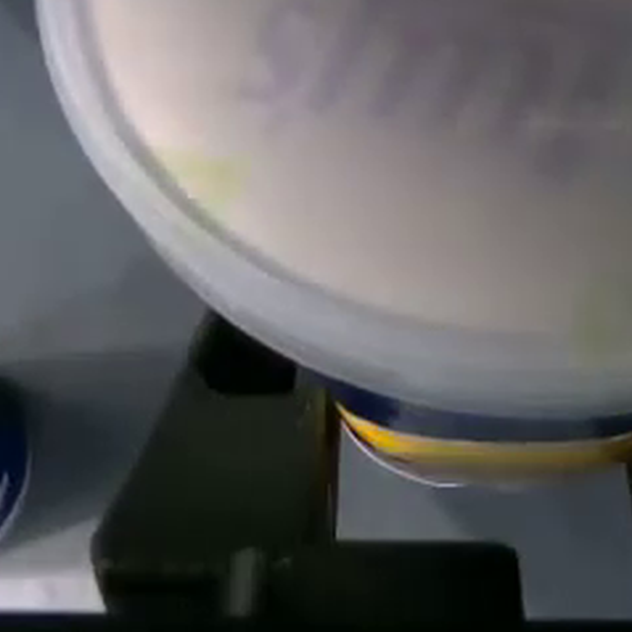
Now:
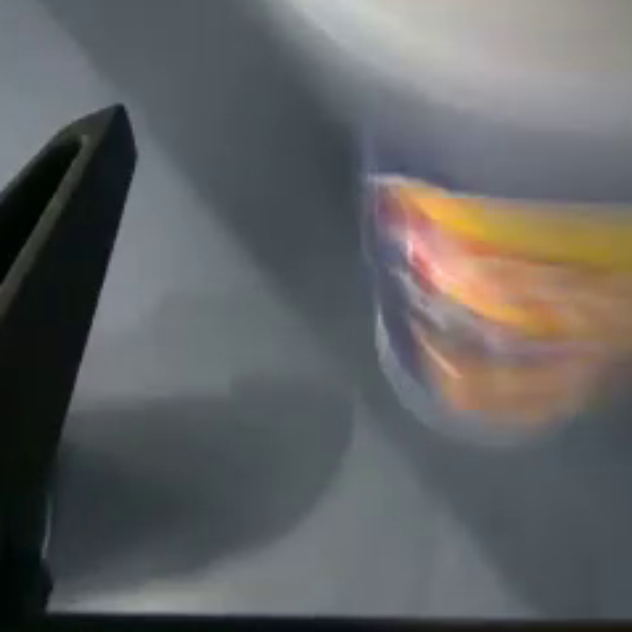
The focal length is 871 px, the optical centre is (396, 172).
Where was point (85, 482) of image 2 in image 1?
[58, 429]
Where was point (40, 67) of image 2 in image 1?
[15, 79]
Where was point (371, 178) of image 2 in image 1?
hidden
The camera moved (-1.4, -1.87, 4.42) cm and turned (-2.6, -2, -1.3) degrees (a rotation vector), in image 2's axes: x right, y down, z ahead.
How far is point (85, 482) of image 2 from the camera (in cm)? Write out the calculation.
Same point in image 1: (58, 429)
Lens distortion: small
Without the rotation = (58, 429) rotated by (2.6, 2, 1.3) degrees = (91, 376)
Shift in y = 376 - 482 = -106 px
Pixels from centre = 376 - 172 = 204 px
Depth = (focal length * move down - pixels from centre * move ahead) / shift = (871 * (-1.87) - 204 * 4.42) / (-106) = (-1628.77 - 901.68) / (-106) = -2530.45 / (-106) = 23.9 cm
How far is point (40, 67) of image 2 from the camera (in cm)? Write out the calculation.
Same point in image 1: (15, 79)
Lens distortion: small
Without the rotation = (15, 79) rotated by (2.6, 2, 1.3) degrees = (51, 32)
Shift in y = 32 - 67 = -35 px
Pixels from centre = 32 - 172 = -140 px
Depth = (focal length * move down - pixels from centre * move ahead) / shift = (871 * (-1.87) - (-140) * 4.42) / (-35) = (-1628.77 - (-618.8)) / (-35) = -1009.97 / (-35) = 28.9 cm
